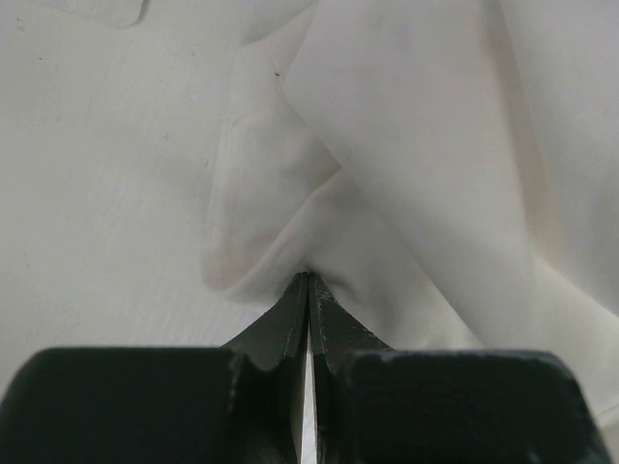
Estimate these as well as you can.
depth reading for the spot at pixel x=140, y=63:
0.144 m
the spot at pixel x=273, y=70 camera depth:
0.137 m
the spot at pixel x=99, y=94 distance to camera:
0.150 m
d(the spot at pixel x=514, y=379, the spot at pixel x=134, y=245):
0.162 m
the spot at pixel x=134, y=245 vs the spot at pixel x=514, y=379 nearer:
the spot at pixel x=514, y=379
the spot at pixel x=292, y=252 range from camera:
0.150 m
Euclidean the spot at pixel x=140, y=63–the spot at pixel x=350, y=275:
0.115 m
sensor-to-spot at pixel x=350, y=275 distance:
0.149 m
